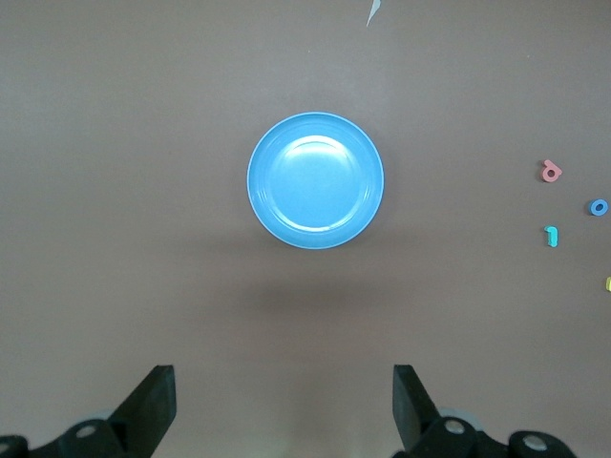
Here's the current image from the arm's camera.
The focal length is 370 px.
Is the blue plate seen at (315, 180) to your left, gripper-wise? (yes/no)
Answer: no
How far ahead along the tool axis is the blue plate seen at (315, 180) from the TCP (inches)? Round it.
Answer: approx. 16 inches
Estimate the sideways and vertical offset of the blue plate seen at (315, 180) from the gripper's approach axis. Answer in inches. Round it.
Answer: 1 inch right; 4 inches up
